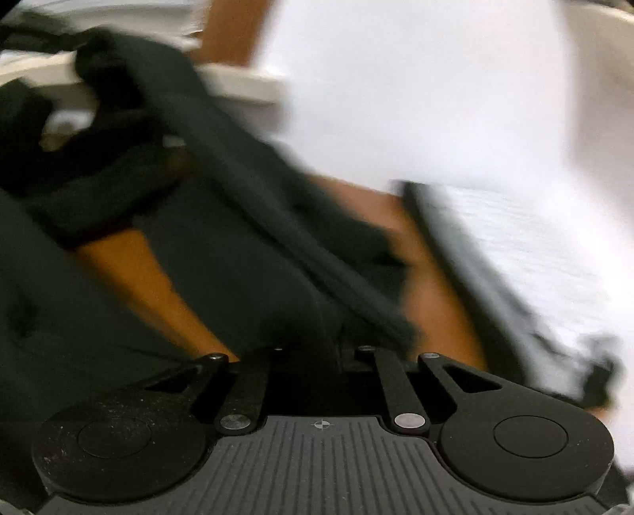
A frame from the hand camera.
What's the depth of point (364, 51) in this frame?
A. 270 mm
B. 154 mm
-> A
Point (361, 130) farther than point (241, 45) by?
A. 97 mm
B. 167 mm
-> A
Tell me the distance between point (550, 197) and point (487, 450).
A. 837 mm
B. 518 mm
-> B
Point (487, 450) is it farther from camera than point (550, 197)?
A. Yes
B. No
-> B
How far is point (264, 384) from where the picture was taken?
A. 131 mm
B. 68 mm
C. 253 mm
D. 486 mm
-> B
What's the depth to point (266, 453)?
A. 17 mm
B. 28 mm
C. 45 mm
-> C
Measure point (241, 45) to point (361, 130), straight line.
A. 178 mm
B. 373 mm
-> A
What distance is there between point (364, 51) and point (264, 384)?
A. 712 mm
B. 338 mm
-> B
